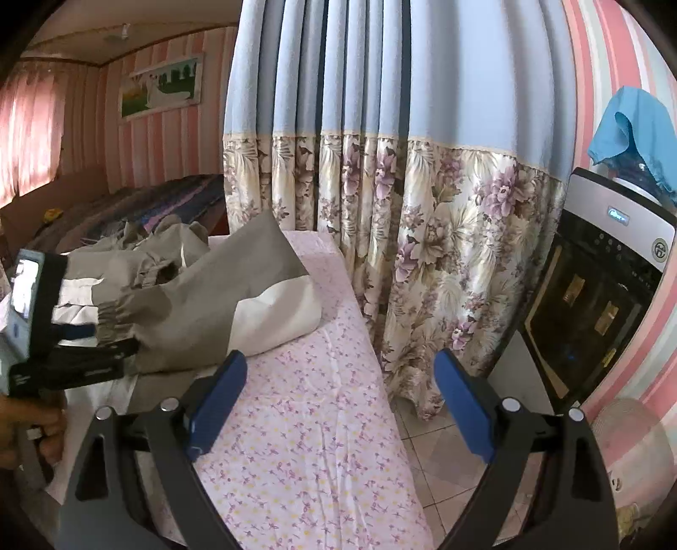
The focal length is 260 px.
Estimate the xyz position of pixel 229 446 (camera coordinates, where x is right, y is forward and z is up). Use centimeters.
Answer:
(-9.1, 17.2, -14.0)

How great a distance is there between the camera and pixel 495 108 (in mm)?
414

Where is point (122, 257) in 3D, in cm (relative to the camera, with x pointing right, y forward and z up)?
(-35.3, 31.6, 3.5)

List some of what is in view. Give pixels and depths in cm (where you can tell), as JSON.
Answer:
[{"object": "water dispenser", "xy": [601, 288]}, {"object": "floral bedsheet", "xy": [305, 444], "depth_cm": 18.2}, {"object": "garment", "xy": [203, 296], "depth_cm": 25.1}, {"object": "blue cloth", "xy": [635, 127]}]

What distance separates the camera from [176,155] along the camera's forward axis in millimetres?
2580

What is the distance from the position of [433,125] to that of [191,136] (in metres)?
3.22

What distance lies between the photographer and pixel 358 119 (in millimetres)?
495

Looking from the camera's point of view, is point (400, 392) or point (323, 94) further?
point (400, 392)

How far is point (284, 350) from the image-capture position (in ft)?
0.92

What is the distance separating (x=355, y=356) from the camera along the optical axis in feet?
0.91

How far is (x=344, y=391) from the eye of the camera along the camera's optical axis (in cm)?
23.5

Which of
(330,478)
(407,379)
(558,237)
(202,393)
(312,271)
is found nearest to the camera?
(202,393)

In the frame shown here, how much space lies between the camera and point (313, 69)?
1.431 ft

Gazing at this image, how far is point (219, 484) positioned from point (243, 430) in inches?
2.24

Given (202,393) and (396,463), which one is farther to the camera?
(396,463)

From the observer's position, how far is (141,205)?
1634 mm

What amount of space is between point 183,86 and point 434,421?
12.863 ft

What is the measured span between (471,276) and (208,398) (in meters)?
0.64
